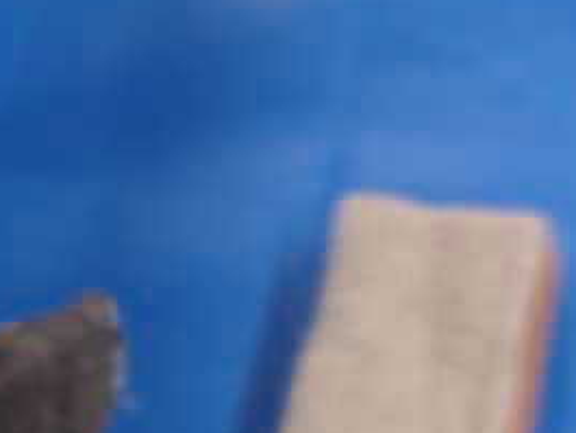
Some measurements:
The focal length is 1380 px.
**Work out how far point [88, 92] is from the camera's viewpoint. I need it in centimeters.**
Roughly 44.7 centimeters from the viewpoint.

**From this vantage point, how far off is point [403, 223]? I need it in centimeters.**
The depth is 35.5 centimeters.

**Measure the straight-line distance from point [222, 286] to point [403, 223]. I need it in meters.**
~0.065 meters

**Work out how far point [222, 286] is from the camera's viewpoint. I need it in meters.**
Its depth is about 0.394 meters.

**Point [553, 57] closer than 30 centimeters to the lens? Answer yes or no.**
no

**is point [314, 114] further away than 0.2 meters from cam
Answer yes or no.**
yes

